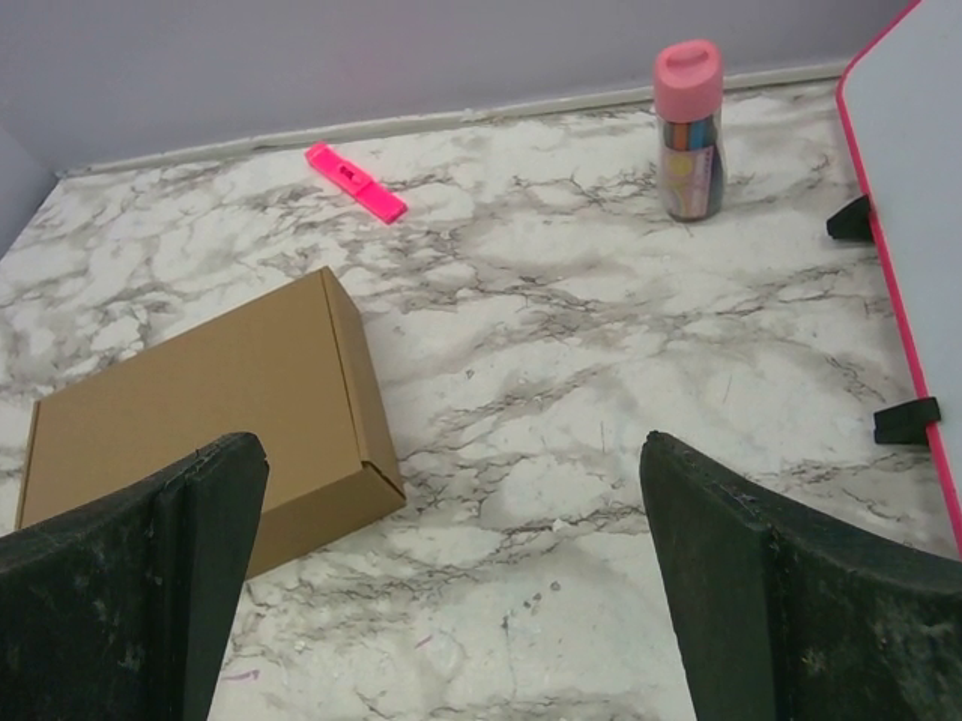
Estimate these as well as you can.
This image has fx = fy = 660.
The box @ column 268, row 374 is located thirty-three centimetres from the end effector's fingertips.
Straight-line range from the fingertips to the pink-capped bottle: thirty-four centimetres.
